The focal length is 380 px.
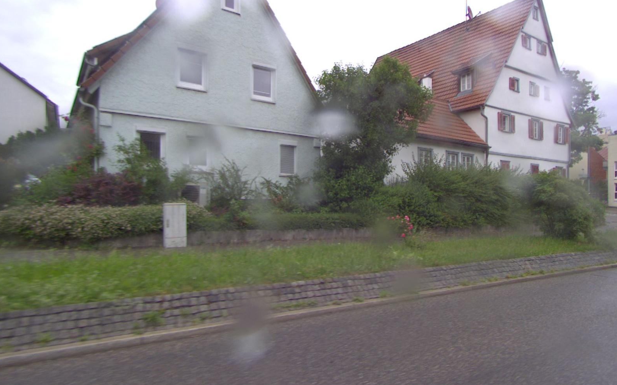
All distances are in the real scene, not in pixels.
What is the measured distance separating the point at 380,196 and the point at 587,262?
5.56 metres

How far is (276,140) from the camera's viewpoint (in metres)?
13.1

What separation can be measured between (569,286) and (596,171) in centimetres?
7023

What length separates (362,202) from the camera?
1212 centimetres

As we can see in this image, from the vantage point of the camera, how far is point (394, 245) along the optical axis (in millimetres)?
7797

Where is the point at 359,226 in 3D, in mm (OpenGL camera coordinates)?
(1560, -1013, -11697)

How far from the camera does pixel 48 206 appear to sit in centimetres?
861

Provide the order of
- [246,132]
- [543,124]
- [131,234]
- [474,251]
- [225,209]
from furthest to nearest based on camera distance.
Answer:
[543,124]
[246,132]
[225,209]
[131,234]
[474,251]

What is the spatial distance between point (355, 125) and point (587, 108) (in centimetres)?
2608

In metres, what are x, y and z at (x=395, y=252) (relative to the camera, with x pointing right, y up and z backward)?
(1.65, -1.10, -7.19)

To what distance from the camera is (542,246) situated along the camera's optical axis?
9.12m

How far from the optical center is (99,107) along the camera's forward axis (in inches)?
401

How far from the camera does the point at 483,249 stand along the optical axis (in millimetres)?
7944

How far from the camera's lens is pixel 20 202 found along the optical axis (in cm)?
862

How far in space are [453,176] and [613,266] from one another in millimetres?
5924

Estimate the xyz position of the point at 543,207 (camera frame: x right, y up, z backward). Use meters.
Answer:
(6.86, -0.41, -11.05)

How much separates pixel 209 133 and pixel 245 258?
254 inches

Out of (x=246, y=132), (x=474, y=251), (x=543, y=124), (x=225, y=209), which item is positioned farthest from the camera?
(x=543, y=124)

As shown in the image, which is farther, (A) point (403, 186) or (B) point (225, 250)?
(A) point (403, 186)

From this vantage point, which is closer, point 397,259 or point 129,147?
point 397,259

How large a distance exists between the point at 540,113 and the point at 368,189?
1672cm

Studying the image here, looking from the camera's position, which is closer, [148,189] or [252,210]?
[148,189]

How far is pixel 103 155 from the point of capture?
10240 millimetres
